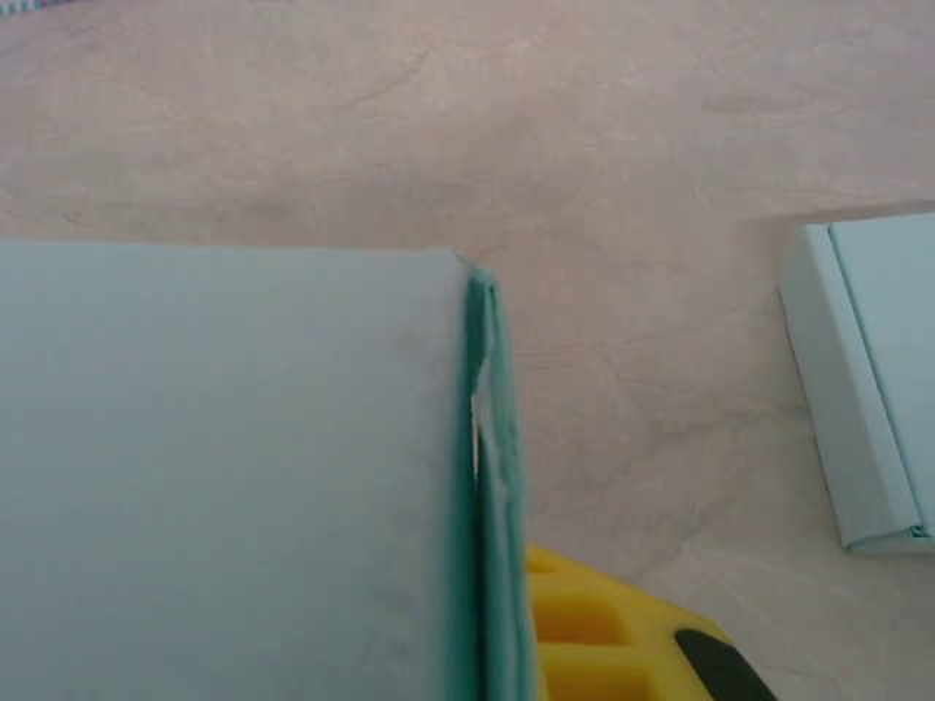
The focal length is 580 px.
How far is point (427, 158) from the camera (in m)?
0.294
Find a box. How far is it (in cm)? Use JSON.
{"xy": [858, 284], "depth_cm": 18.0}
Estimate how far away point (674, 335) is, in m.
0.229
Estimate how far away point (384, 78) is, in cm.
32.6
